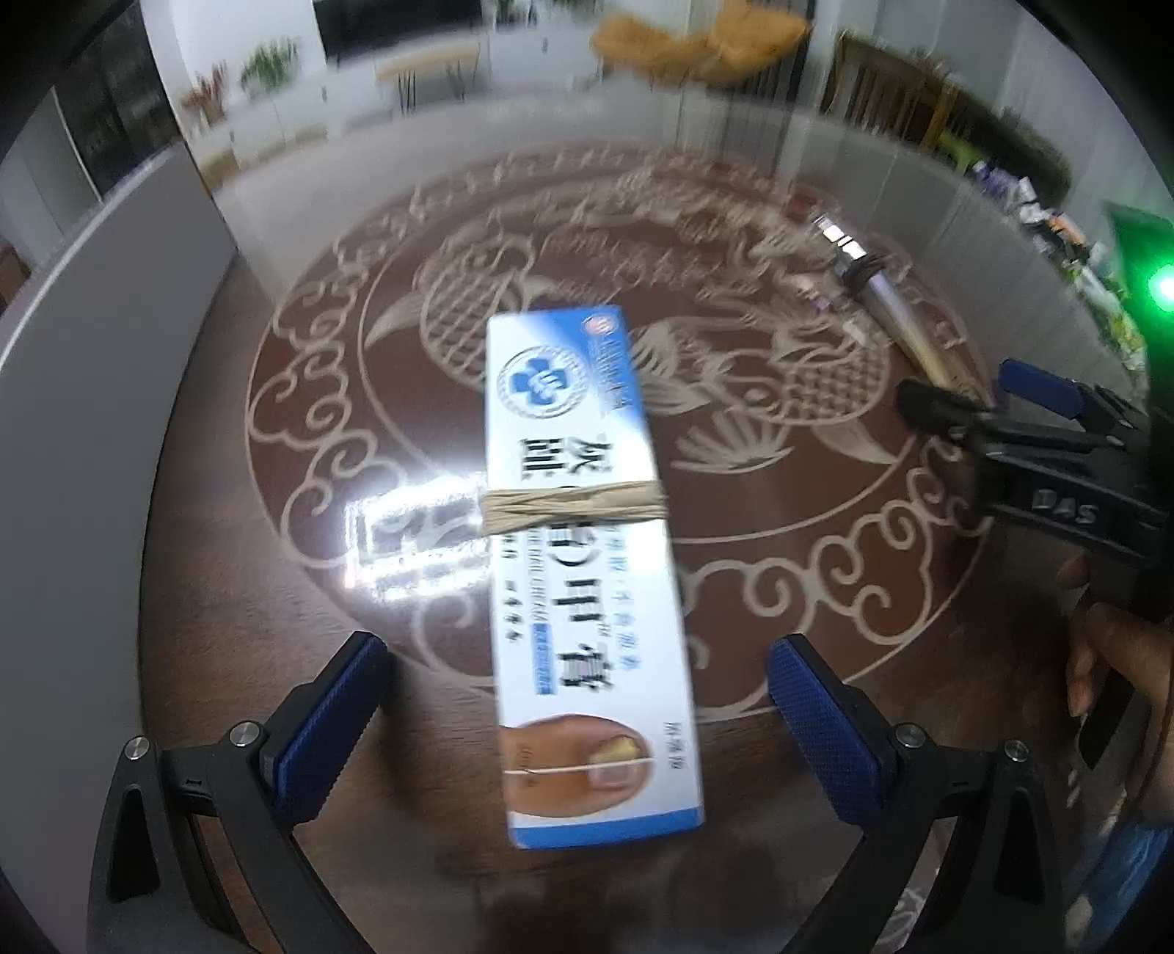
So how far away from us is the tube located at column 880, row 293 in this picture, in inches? 5.9
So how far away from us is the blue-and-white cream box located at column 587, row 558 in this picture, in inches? 3.7
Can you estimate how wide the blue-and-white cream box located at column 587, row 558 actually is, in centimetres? 3.8
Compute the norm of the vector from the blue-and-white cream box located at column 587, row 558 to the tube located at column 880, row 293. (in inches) 7.0
